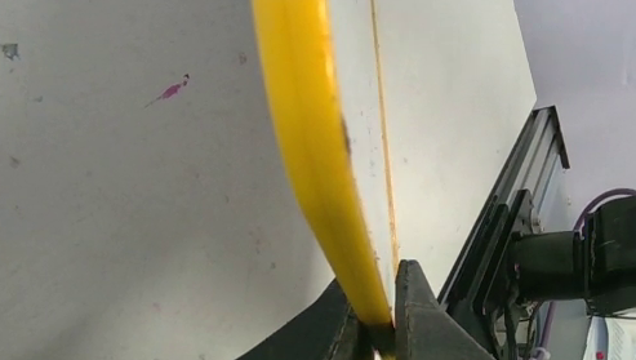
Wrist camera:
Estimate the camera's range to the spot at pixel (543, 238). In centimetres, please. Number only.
46.6
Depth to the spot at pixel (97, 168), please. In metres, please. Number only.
0.186
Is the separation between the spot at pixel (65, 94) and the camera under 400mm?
Yep
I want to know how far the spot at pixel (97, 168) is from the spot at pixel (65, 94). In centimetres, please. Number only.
2.3
